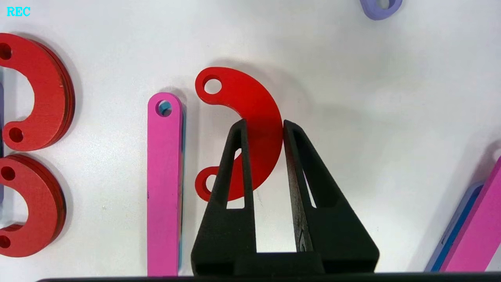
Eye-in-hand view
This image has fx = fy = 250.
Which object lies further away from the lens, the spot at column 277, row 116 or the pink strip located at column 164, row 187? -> It would be the pink strip located at column 164, row 187.
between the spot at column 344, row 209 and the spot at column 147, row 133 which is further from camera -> My answer is the spot at column 147, row 133.
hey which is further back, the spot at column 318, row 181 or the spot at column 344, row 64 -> The spot at column 344, row 64 lies farther out.
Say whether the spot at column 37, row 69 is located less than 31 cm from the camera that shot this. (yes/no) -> Yes.
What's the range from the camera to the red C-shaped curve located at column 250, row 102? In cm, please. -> Maybe 13.5 cm.
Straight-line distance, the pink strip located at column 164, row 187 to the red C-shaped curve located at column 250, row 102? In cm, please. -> I'd say 7.5 cm.
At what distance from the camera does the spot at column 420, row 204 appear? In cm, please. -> Roughly 15.2 cm.
